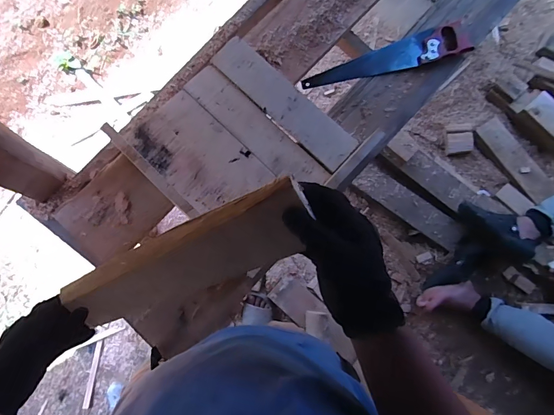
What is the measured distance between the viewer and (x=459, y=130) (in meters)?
1.560

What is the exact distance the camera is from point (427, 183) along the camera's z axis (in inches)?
58.58

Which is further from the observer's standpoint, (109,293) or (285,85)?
(285,85)

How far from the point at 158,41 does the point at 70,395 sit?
6.664ft

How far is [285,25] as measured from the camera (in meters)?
0.872

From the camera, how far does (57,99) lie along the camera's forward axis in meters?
2.024

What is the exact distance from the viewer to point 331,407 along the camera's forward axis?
348 millimetres

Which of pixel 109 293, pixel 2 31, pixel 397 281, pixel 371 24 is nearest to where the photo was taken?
pixel 109 293

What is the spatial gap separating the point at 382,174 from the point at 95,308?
4.069 feet

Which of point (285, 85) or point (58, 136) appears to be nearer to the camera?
point (285, 85)

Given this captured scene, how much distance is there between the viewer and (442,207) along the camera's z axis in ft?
4.818

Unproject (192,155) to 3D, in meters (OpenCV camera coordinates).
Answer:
(-0.187, -0.116, 0.778)

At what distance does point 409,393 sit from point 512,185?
1.496 meters

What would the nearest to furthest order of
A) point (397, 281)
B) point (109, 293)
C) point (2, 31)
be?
point (109, 293) → point (397, 281) → point (2, 31)

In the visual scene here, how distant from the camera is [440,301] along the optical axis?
4.270 ft

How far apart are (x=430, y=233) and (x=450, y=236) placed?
7.2cm

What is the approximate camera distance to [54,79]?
79.92 inches

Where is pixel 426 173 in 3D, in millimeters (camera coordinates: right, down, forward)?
(609, -139, 1492)

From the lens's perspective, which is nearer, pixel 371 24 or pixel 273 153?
pixel 273 153

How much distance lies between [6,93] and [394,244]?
86.94 inches

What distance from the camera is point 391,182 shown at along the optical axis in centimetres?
148.4

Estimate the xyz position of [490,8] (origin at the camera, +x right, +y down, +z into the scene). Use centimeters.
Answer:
(54.3, -50.8, 94.2)

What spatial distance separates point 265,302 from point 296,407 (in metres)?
1.058
